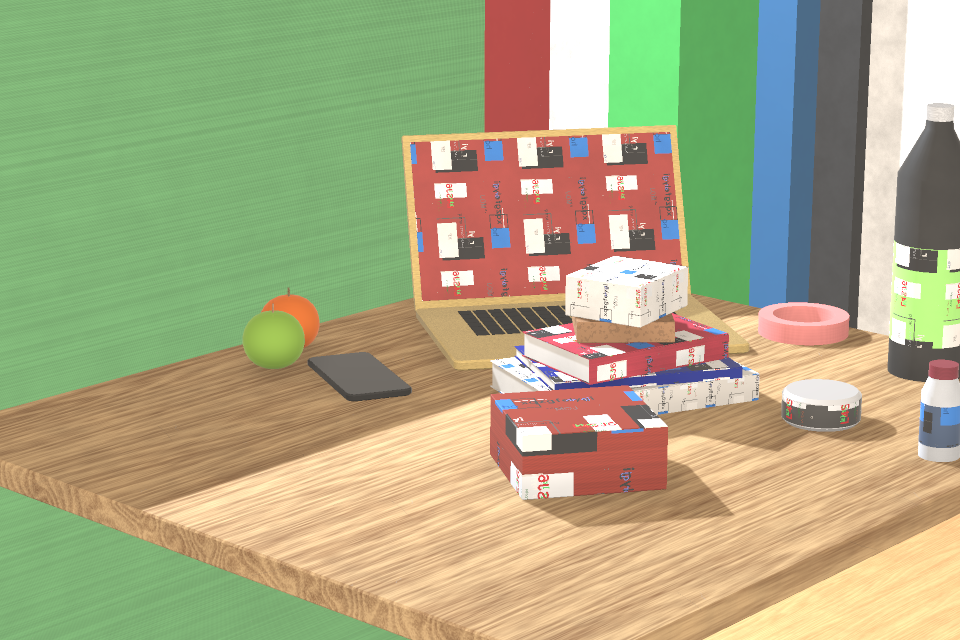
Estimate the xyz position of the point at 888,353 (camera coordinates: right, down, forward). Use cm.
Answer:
(47.2, 3.9, 266.2)

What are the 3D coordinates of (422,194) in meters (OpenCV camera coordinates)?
(-0.072, -0.158, 2.899)

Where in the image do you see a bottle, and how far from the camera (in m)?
(927, 252), 2.585 m

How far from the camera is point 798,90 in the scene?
179.81 inches

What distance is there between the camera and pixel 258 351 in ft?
8.650

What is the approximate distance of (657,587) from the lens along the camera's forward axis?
202.5 centimetres

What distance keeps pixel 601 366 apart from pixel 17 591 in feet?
2.563

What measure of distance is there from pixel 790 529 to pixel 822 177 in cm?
314.6

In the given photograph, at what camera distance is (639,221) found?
2.953 metres

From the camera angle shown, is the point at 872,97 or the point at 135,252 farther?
the point at 872,97

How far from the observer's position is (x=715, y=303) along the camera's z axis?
295.6 cm

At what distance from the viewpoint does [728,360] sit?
2.553 meters

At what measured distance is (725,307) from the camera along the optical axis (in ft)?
9.635

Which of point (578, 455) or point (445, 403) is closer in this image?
point (578, 455)

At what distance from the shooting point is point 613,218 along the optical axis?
9.666ft

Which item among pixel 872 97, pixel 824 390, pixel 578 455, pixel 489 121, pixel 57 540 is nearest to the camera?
pixel 578 455

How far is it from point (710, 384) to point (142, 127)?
756 mm

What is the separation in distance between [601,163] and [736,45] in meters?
2.139
